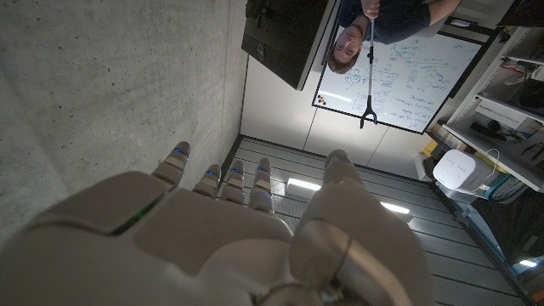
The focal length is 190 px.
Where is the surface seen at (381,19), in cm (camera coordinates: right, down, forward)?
(66.4, -74.9, 110.9)

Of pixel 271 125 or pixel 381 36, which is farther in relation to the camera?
pixel 271 125

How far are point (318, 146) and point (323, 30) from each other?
1.942 m

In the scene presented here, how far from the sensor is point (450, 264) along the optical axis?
159.2 cm

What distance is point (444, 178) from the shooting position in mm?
1696

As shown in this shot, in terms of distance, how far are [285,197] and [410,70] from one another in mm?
1548

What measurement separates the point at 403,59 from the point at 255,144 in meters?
1.687

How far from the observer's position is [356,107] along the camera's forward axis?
1895 millimetres

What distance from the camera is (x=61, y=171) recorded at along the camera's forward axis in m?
0.427

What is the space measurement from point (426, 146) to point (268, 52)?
2.367 metres

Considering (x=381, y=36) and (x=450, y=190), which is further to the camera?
(x=450, y=190)

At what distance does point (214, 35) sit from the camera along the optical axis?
1.070 metres

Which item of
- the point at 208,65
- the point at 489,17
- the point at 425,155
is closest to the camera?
the point at 208,65

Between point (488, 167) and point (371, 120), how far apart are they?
0.914 metres

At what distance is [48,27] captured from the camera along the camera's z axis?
1.146 ft

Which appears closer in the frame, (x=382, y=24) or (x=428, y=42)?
(x=382, y=24)

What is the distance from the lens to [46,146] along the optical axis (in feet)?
1.270

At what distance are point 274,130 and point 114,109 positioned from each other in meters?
1.997

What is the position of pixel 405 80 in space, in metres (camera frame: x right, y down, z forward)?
(1.243, -0.650, 1.714)

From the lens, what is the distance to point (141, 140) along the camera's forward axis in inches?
26.21

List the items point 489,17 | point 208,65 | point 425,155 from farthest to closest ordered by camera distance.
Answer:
point 425,155, point 489,17, point 208,65

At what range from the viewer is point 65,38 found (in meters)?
0.376

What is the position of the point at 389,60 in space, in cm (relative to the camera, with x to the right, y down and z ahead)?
(106.7, -78.7, 165.7)
